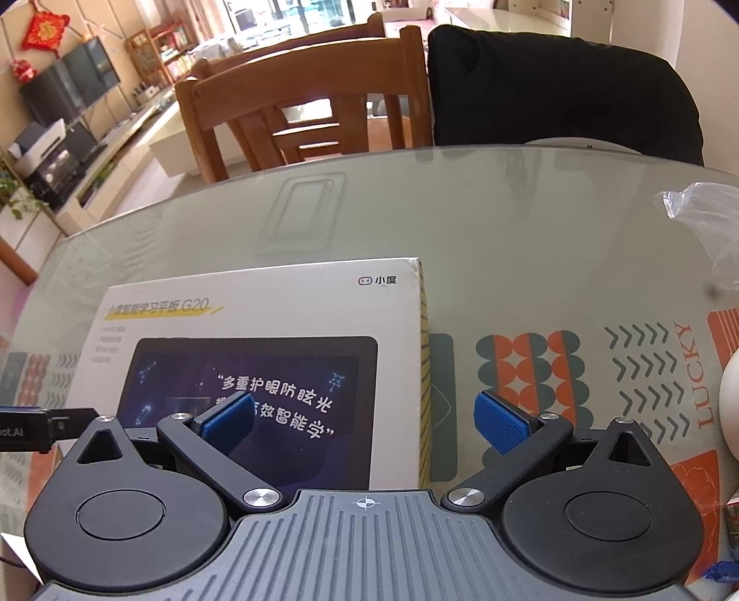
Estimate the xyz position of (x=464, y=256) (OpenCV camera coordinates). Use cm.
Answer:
(7.9, -4.8, 26.6)

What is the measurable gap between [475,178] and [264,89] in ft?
1.156

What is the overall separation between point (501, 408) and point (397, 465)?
0.049m

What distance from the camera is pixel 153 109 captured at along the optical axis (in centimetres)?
220.9

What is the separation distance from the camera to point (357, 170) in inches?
13.72

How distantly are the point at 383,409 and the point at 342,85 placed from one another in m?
0.456

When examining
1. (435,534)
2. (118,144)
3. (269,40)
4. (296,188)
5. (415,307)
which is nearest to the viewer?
(435,534)

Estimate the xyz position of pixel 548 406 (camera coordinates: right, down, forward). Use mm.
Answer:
(117, 57, 194)

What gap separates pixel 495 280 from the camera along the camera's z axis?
24.9 cm

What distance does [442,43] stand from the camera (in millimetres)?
330

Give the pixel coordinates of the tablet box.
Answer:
(287, 324)

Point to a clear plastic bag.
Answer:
(707,217)

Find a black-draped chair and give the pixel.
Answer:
(554, 88)

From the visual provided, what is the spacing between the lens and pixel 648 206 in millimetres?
261

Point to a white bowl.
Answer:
(730,398)

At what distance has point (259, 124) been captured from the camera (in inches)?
18.73

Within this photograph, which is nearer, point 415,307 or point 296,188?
point 415,307

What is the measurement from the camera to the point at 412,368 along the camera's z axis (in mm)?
151

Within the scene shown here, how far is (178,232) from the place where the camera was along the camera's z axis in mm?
357

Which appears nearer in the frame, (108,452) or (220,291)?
(108,452)

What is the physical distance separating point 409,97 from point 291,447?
44.5cm
